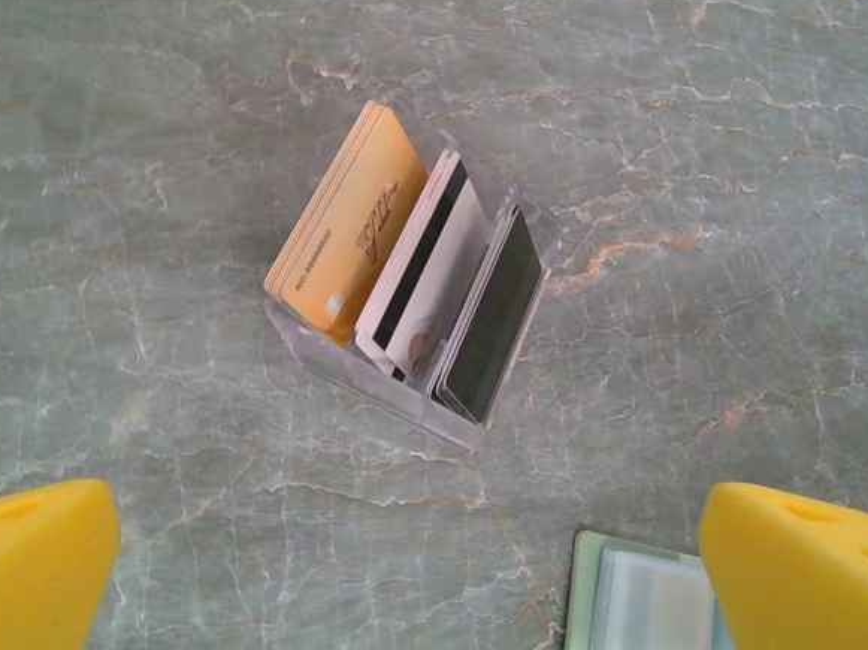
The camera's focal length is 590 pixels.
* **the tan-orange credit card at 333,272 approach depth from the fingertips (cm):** 13
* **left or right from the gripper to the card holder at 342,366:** left
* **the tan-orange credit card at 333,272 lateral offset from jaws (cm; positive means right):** -3
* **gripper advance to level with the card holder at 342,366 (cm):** 13
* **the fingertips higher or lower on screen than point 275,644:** higher
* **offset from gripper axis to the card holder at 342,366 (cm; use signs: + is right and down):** [-3, 6]
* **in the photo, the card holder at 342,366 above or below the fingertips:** above
